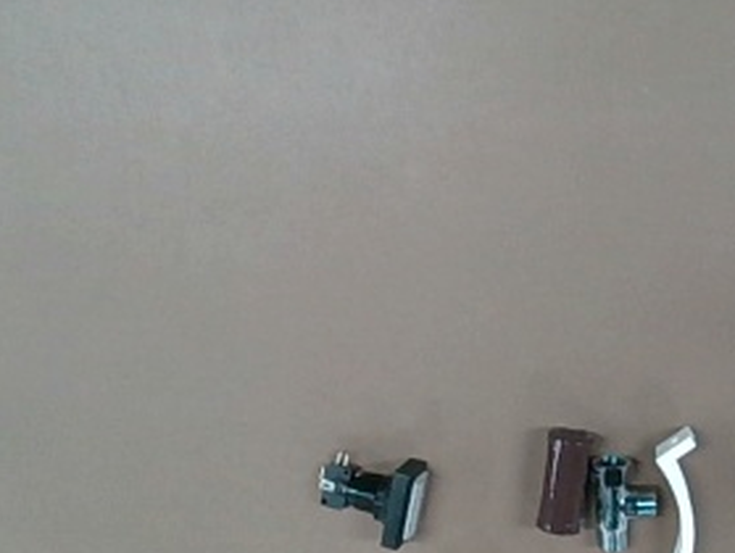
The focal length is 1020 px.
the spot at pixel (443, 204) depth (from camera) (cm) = 62.1
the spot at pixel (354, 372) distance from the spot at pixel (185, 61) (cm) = 21.4
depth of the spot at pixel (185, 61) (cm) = 63.9
